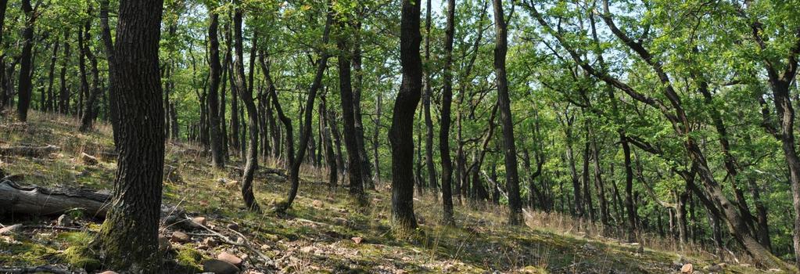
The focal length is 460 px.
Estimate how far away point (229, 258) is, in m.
4.840
